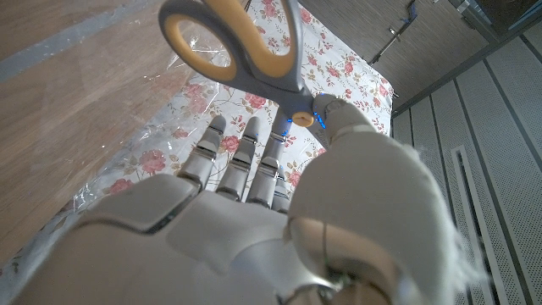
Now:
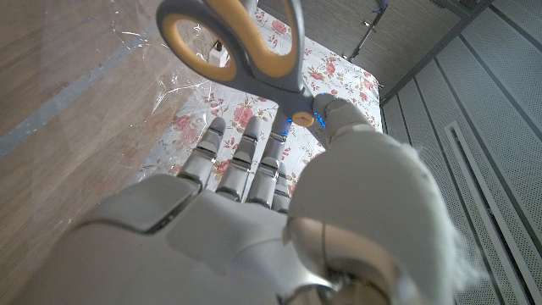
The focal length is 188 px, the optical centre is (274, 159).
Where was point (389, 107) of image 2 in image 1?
[400, 120]
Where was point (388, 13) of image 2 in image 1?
[416, 24]
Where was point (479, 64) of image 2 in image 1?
[498, 93]
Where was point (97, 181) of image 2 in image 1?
[104, 126]
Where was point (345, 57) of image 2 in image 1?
[364, 60]
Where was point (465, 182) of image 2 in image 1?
[461, 207]
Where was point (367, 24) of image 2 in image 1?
[393, 32]
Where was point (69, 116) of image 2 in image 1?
[86, 50]
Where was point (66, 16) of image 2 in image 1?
out of view
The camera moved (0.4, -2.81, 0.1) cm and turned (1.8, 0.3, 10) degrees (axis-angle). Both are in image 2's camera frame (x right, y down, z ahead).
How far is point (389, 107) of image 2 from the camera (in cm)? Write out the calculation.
Match in image 1: (400, 120)
Lens distortion: small
With the camera's turn undone = (400, 120) rotated by (-1.8, -0.3, -10) degrees = (390, 105)
Disparity in y = 105 - 107 = -2 px, too small to triangulate
Depth ≈ 199.2 cm
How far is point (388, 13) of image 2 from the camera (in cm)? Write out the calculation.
Match in image 1: (416, 24)
Lens distortion: small, but non-square pixels can throw off triangulation
Depth ≈ 155.4 cm
